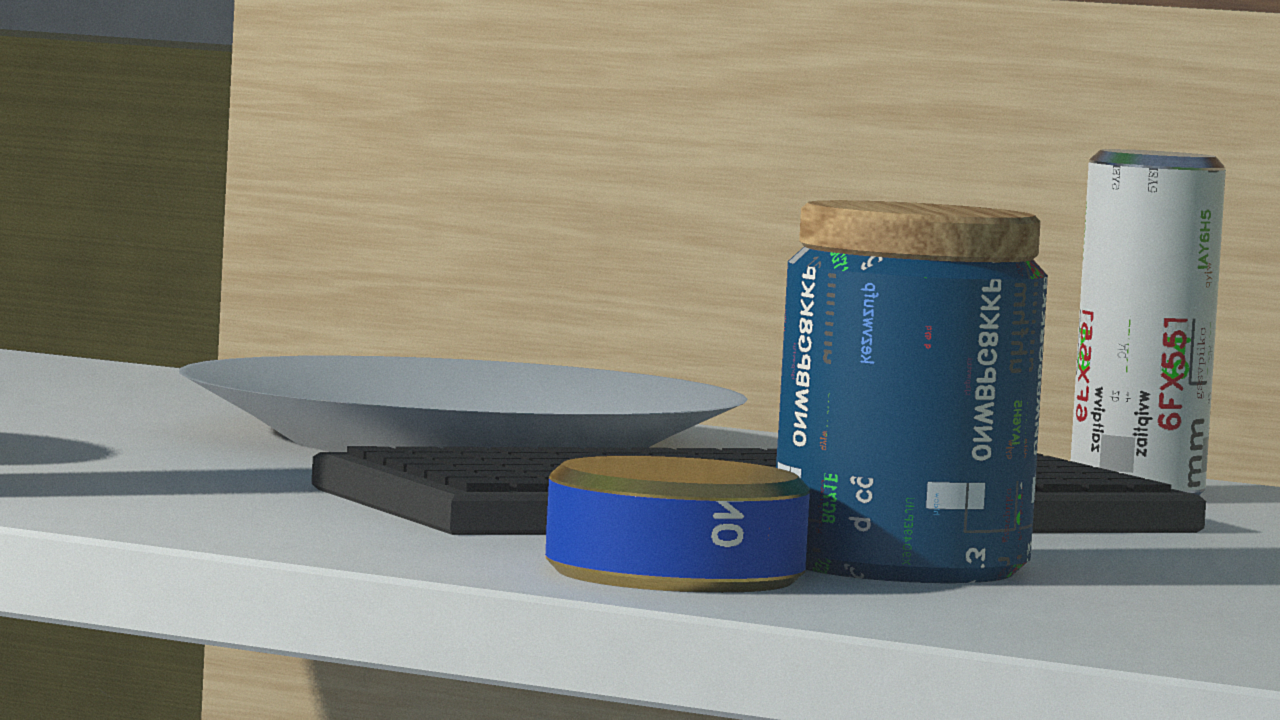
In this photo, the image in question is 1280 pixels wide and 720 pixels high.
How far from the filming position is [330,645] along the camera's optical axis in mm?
1610

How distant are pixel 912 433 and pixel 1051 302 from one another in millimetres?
658

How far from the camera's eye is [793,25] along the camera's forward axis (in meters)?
2.352

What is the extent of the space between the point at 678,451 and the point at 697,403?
0.174 meters

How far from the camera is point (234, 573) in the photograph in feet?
5.337

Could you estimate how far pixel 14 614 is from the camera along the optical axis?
1.672 metres

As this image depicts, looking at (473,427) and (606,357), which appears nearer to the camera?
(473,427)

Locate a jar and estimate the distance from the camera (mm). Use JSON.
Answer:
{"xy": [914, 388], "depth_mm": 1644}

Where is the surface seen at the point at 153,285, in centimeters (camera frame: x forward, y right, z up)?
(415.1, -40.2, 6.2)

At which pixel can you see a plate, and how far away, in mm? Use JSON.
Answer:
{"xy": [458, 393], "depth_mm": 2098}

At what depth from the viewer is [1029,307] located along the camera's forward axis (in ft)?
5.450

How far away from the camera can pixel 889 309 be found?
1643 mm

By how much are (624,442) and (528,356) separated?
0.481 meters

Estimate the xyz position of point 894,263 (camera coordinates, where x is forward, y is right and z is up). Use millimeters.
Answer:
(1645, 83, 32)

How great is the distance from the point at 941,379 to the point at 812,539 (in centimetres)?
7.0

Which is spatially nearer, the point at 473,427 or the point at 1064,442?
the point at 473,427

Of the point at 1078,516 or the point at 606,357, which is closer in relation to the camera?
the point at 1078,516

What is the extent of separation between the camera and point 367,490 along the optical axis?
1782 millimetres

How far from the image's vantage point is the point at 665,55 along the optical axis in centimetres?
238.7
